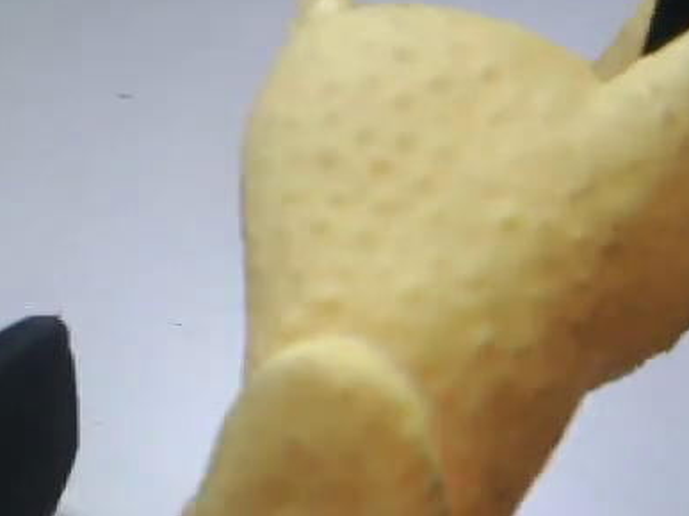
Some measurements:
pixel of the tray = No tray visible.
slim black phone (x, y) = No slim black phone in this image.
distance from camera to the chicken at x=478, y=237 = 0.103 m.
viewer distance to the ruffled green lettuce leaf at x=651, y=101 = No ruffled green lettuce leaf in this image.
